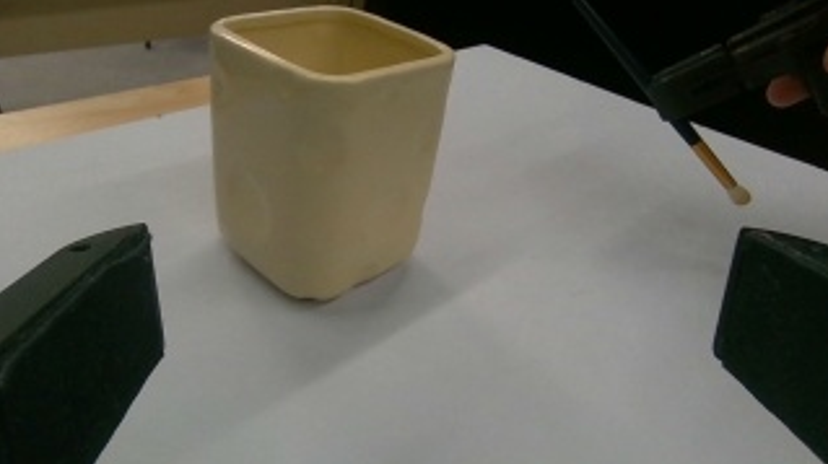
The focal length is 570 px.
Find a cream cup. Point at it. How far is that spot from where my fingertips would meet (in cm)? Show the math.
Where the fingertips would meet: pixel (429, 248), depth ≈ 11.2 cm
Cream cup: pixel (330, 146), depth ≈ 21.1 cm
Forward = object depth - fingertip depth = 21.1 - 11.2 = 9.9 cm
Right of the fingertips ≈ -2.8 cm
Down from the fingertips ≈ -3.7 cm
Total distance = √(forward² + right² + down²) = √(9.9² + (-2.8)² + (-3.7)²) = 10.9 cm
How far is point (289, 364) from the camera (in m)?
0.24
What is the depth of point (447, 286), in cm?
28.8
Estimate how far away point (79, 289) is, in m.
0.07
